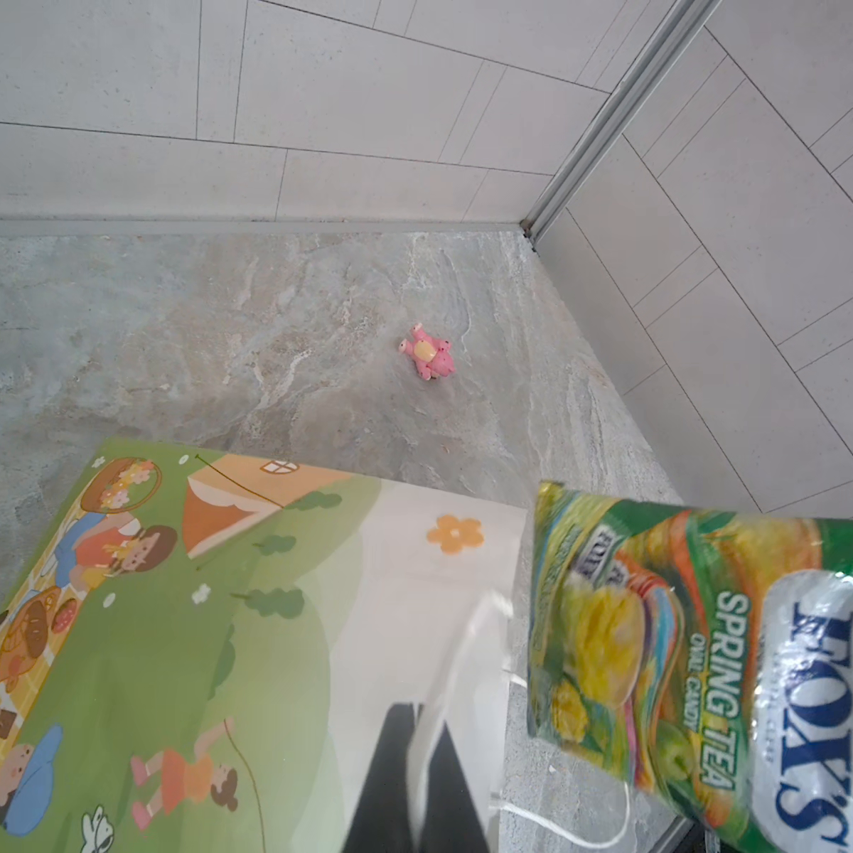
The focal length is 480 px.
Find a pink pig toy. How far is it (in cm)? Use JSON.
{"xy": [427, 350], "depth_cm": 54.7}
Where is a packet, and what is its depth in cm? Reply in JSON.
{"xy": [764, 756], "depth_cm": 18.4}
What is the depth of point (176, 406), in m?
0.42
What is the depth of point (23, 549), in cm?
33.2
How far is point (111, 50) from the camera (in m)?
0.39
